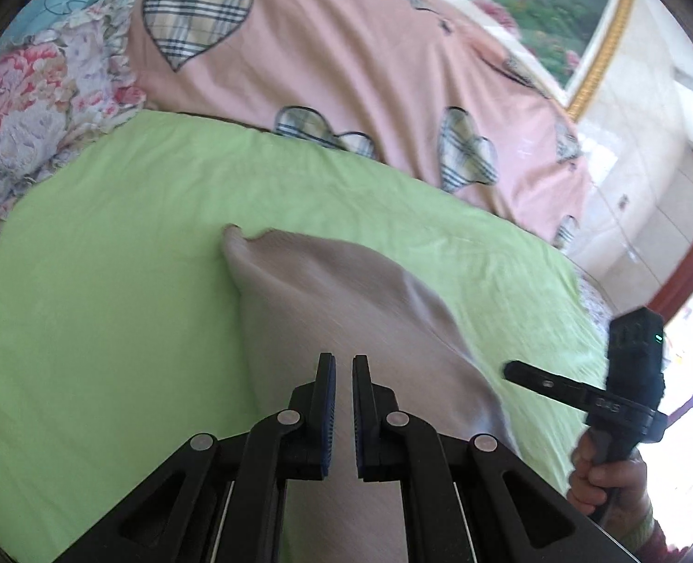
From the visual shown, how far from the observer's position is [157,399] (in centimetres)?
15.4

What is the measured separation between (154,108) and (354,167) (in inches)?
15.31

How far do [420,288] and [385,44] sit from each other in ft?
1.34

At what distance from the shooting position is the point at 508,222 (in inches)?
26.94

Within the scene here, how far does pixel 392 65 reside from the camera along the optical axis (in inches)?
14.98

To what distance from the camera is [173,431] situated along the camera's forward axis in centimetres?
14.5

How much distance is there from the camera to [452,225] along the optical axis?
55.2 centimetres

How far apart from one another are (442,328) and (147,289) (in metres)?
0.28

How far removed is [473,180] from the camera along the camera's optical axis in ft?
1.96

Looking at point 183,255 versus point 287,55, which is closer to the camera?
point 183,255

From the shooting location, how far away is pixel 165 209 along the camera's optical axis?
26.2 cm

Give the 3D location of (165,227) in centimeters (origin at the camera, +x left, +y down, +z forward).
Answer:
(18.8, -5.7, 25.0)

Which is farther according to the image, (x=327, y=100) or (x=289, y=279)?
(x=327, y=100)

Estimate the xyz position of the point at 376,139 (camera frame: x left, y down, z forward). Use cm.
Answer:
(-5.6, -26.9, 49.2)

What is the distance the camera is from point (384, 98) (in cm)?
42.8

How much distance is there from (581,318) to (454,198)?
0.53 meters

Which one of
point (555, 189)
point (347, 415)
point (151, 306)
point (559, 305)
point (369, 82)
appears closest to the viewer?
point (347, 415)

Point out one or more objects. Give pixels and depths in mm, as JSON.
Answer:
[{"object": "green sheet", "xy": [119, 302], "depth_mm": 185}, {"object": "beige knitted sweater", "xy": [351, 302], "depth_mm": 239}]
